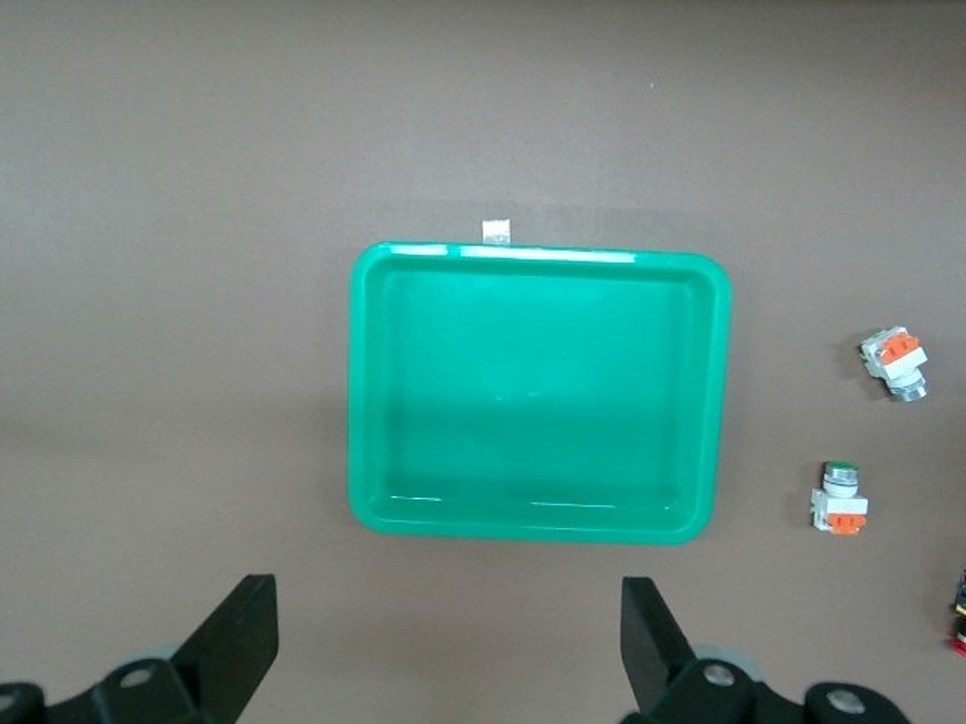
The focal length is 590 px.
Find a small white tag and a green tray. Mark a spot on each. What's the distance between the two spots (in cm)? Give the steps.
Small white tag: at (498, 227), depth ≈ 52.8 cm
Green tray: at (538, 385), depth ≈ 54.5 cm
Difference in the image plane ≈ 14.8 cm
Depth difference = 54.5 − 52.8 = 1.7 cm
Distance = √(difference in the image plane² + depth difference²) = √(14.8² + 1.7²) = 14.9 cm
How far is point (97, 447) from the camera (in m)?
0.56
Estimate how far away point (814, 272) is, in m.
0.53
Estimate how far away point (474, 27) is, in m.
0.51
